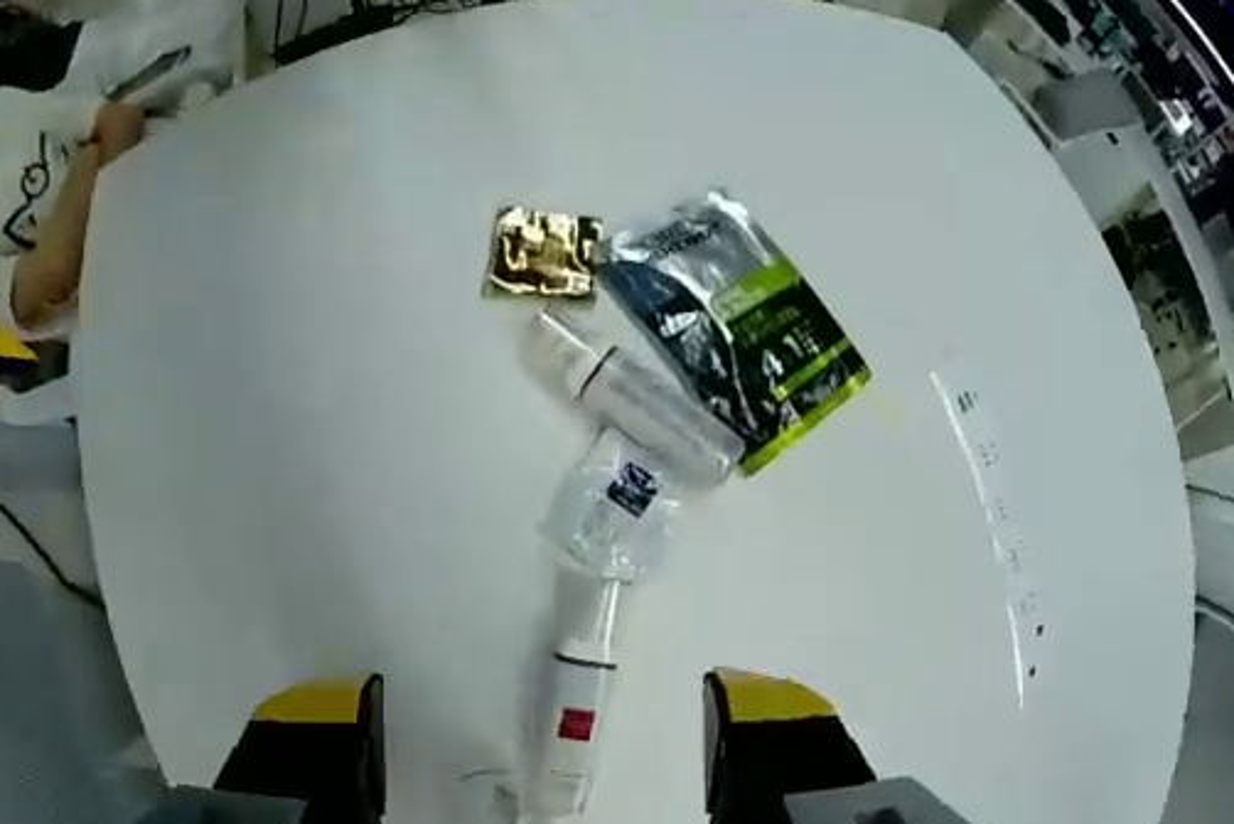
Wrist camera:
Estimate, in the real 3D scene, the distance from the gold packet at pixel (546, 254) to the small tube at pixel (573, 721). 24.9 centimetres.
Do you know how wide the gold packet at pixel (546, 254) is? 6.1 centimetres.
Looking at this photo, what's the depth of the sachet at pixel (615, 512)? 26.0 centimetres.
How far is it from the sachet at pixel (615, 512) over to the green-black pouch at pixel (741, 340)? 12.4 centimetres.
